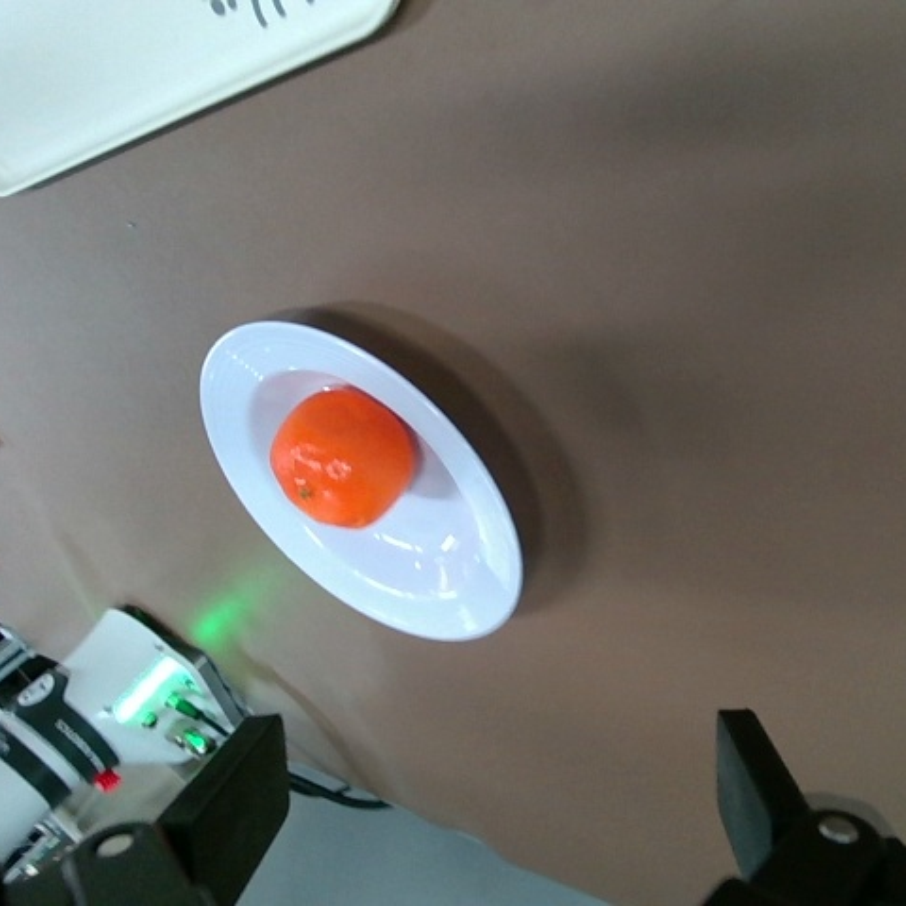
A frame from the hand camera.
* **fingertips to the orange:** 22.8 centimetres
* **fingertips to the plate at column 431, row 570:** 29.1 centimetres
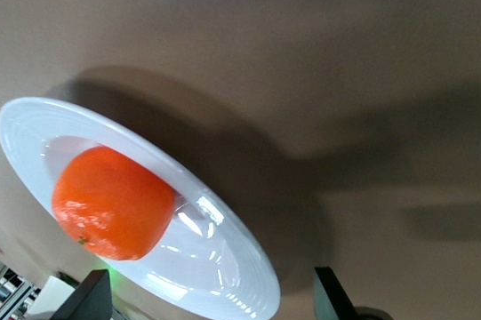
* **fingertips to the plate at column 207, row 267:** 10.5 centimetres
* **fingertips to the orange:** 7.0 centimetres
